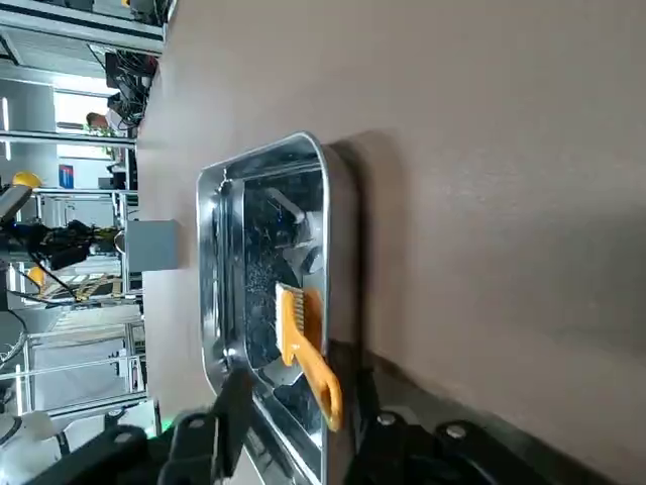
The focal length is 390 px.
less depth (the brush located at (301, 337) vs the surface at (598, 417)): The surface at (598, 417).
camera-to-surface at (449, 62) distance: 13 centimetres.
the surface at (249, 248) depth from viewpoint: 32 centimetres.
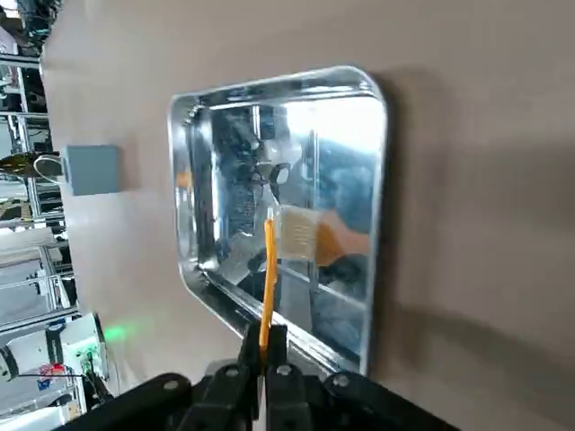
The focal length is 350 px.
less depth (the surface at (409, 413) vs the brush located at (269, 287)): The surface at (409, 413).
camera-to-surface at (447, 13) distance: 15 centimetres.
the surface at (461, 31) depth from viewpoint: 15 centimetres.
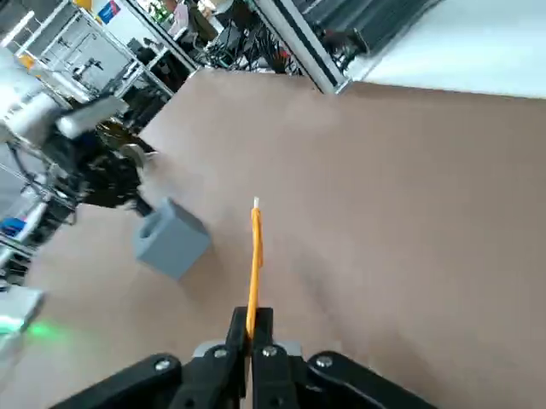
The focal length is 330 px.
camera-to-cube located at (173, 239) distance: 50 centimetres.
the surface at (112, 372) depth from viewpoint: 51 centimetres.
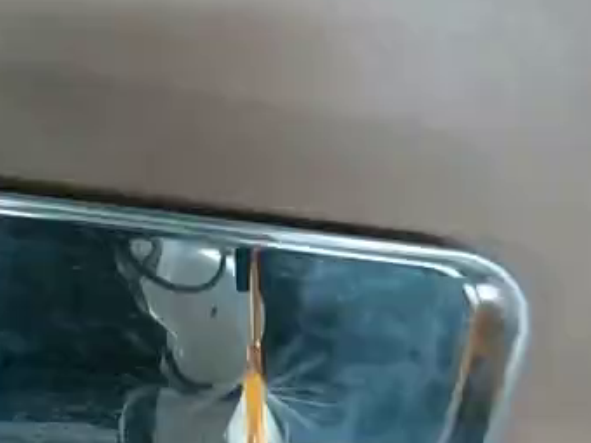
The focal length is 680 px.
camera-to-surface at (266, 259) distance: 23 centimetres.
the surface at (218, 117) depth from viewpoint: 22 centimetres.
